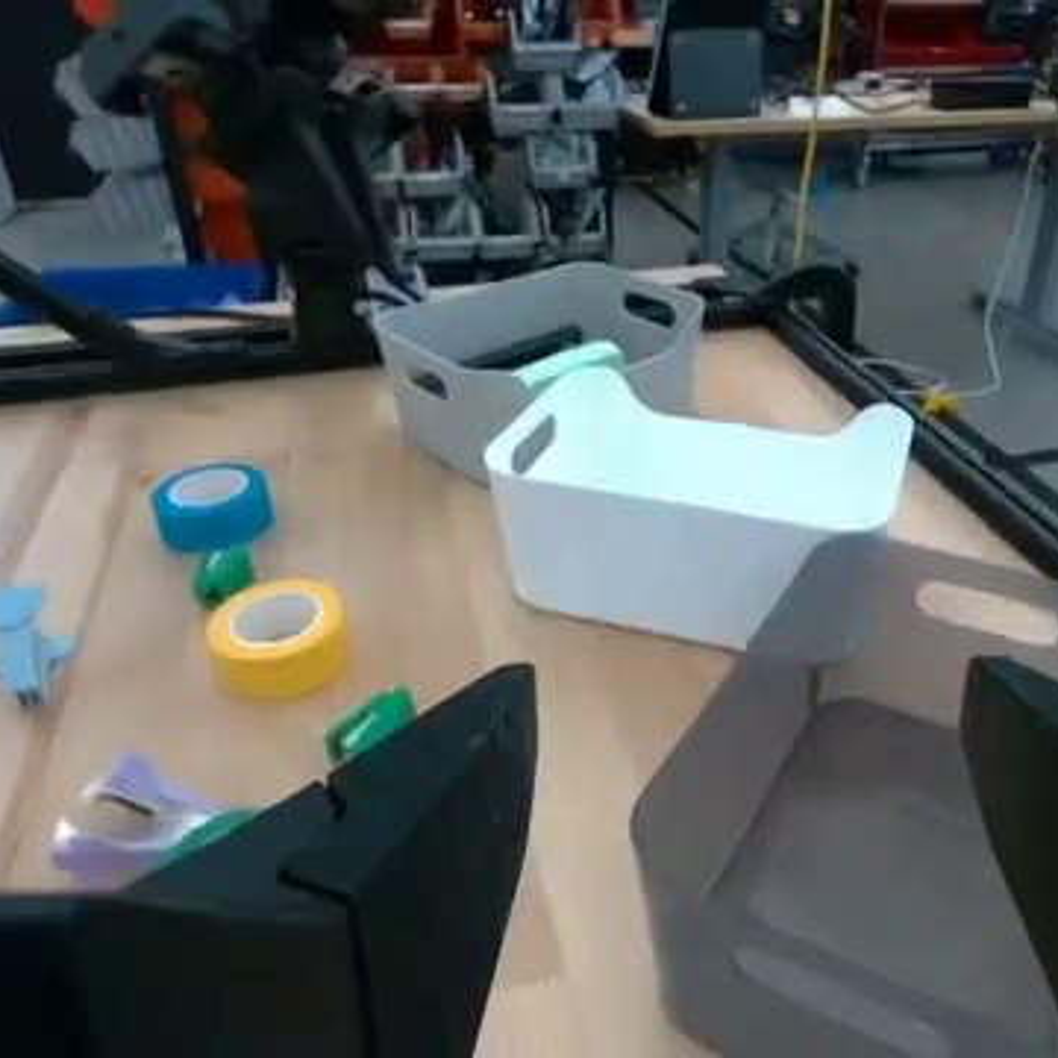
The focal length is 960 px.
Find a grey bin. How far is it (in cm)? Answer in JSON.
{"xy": [839, 721], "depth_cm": 41.6}
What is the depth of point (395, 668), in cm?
44.7
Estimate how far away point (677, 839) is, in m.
0.304
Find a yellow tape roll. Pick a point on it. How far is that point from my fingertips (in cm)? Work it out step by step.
Where the fingertips would meet: pixel (751, 698), depth ≈ 10.9 cm
Yellow tape roll: pixel (277, 627), depth ≈ 46.1 cm
Ahead = object depth − fingertip depth = 46.1 − 10.9 = 35.2 cm
Right of the fingertips ≈ -19.5 cm
Down from the fingertips ≈ 2.6 cm
Straight-line distance = √(ahead² + right² + down²) = √(35.2² + (-19.5)² + 2.6²) = 40.3 cm
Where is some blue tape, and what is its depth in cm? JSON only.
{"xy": [213, 501], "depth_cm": 54.6}
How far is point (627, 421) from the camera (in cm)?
55.3
